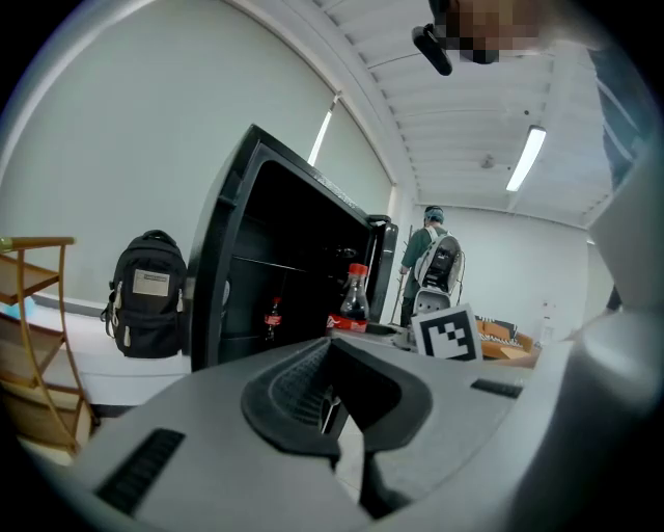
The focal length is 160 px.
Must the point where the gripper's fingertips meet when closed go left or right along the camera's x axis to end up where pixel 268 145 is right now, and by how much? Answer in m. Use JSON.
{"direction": "left", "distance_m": 0.092}

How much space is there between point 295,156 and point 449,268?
1.402 m

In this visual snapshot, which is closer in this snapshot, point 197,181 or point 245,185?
point 245,185

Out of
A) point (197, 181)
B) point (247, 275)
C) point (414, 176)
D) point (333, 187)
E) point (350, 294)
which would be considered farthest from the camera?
point (414, 176)

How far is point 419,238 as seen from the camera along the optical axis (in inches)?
48.20

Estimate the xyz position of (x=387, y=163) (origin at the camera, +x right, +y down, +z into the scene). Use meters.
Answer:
(0.836, -1.469, 2.012)

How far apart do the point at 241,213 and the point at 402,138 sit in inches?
102.51

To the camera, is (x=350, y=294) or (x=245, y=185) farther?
(x=350, y=294)

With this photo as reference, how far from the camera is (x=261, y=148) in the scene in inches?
6.55

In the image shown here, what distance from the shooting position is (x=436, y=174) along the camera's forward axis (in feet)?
7.341

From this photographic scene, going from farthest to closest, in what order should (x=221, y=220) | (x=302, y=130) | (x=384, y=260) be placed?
(x=302, y=130), (x=384, y=260), (x=221, y=220)

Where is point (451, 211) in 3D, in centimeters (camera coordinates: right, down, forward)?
(254.7, -108.5, 272.7)

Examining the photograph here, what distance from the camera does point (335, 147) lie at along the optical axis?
124.3 cm

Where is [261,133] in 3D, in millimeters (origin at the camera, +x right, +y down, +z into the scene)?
(-90, -170, 161)

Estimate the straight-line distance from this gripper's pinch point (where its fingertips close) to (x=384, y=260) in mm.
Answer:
321

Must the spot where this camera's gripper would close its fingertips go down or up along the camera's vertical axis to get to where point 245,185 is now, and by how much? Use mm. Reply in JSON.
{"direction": "up", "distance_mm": 146}

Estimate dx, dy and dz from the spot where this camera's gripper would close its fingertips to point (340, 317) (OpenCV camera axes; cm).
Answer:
(0.7, 2.7, 11.2)

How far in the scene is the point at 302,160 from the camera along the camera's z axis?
0.709ft

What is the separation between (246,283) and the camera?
0.471m

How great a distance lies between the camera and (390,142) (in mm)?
1717

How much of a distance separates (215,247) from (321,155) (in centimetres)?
131.3

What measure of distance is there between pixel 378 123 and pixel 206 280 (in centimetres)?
221.9

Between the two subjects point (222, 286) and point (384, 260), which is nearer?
point (222, 286)

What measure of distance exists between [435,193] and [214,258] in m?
3.837

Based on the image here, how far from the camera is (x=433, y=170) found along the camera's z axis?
220.2cm

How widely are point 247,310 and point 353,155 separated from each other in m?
1.722

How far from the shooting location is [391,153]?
6.132ft
